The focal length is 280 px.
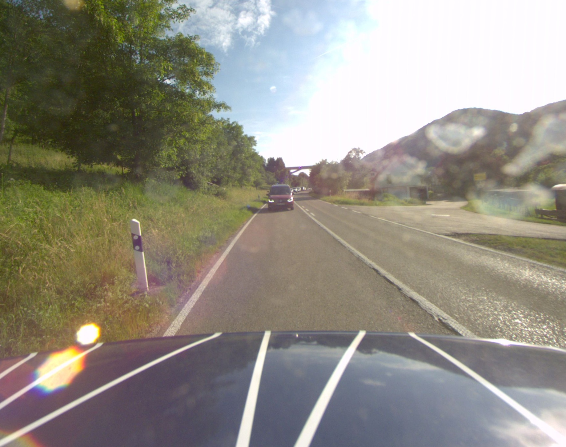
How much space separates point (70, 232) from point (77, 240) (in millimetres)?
819

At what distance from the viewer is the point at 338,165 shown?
143ft

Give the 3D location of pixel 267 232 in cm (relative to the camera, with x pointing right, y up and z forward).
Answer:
(-59, -30, 1059)

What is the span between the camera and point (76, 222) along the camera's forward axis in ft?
20.3

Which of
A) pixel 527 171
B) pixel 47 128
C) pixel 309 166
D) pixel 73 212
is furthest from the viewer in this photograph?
pixel 309 166

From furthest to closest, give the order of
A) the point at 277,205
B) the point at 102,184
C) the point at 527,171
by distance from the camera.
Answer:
the point at 527,171 → the point at 277,205 → the point at 102,184

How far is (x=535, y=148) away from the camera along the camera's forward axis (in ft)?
246

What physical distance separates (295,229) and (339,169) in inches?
1179

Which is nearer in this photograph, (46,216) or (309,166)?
(46,216)

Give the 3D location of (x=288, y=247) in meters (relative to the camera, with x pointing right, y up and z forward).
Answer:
(0.13, -0.64, 7.88)

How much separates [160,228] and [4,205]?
400 centimetres

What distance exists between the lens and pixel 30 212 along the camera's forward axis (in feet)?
22.4

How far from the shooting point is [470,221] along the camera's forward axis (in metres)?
13.7

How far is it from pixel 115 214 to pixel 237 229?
172 inches

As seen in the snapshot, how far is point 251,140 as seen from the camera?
45.6 m

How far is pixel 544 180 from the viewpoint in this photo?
48929 mm

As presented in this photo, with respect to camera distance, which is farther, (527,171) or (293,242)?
(527,171)

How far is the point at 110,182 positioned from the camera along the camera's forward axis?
42.8 ft

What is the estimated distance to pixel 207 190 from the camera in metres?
23.3

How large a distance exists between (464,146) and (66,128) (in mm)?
62937

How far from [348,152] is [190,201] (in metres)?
33.4

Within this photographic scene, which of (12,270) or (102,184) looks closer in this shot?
(12,270)

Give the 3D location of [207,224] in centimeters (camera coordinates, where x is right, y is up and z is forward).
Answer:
(-304, -2, 1112)
